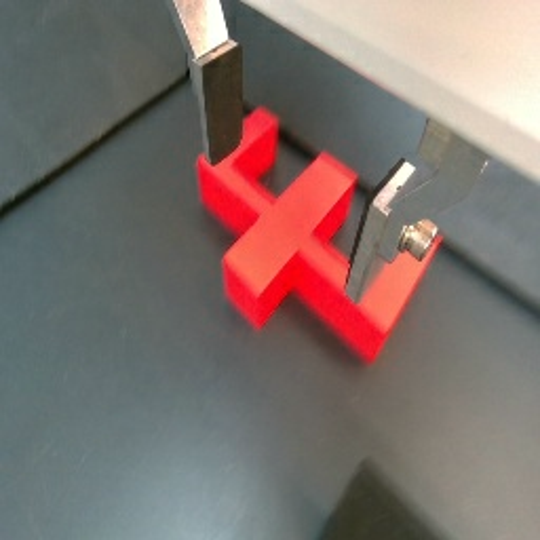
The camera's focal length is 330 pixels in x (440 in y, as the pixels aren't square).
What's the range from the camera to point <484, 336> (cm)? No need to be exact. 21 centimeters
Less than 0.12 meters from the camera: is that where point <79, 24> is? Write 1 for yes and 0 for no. 0
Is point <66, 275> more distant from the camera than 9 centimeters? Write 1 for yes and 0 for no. 1
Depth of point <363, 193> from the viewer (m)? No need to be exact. 0.27 meters
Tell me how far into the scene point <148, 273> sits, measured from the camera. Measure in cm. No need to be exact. 23 centimeters
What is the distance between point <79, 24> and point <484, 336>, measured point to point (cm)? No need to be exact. 35 centimeters
